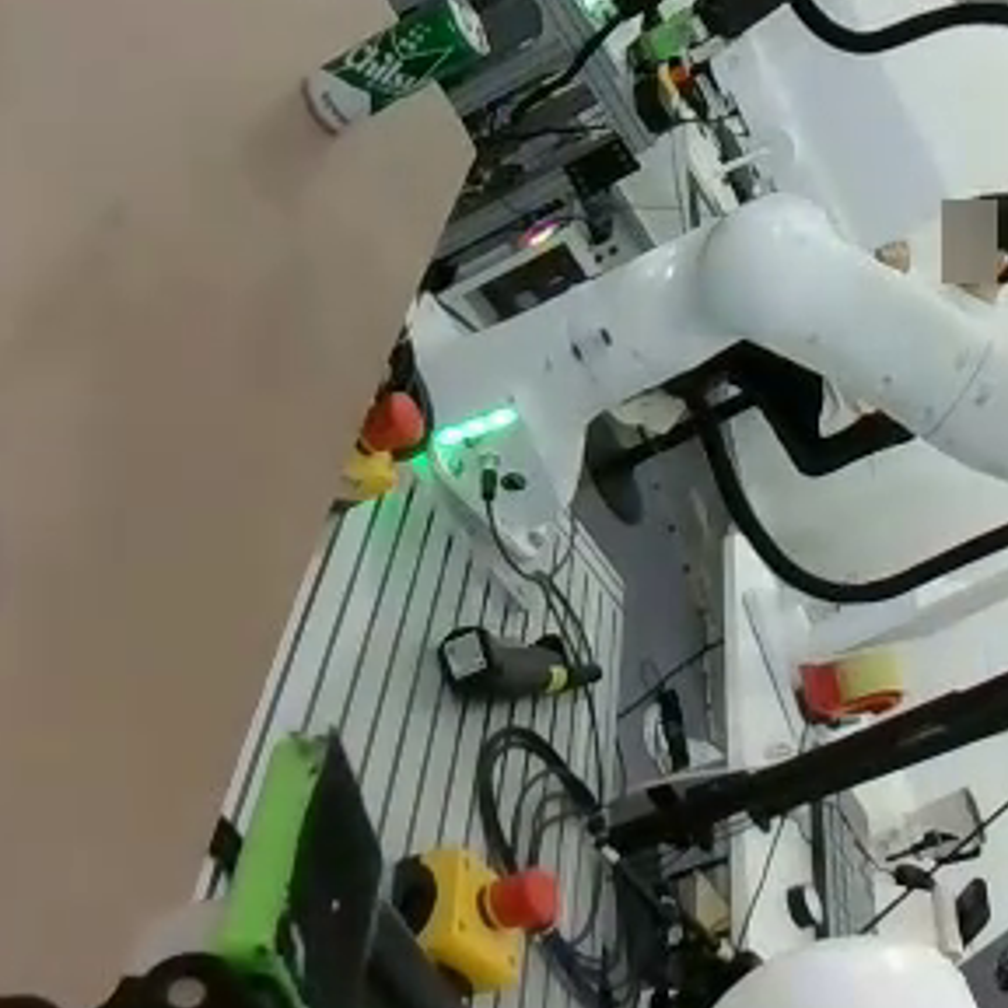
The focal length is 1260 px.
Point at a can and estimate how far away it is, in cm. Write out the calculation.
Position in the image: (439, 36)
Endpoints: (309, 107), (475, 16)
Apparent size = √((475 - 309)² + (107 - 16)²) = 189 px
Physical size ≈ 13.6 cm
Distance = focal length × physical size / apparent size = 1260 × 13.6 / 189 = 90.7 cm
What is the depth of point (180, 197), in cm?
66.1
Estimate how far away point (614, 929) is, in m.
1.00
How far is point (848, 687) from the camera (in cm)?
144.4
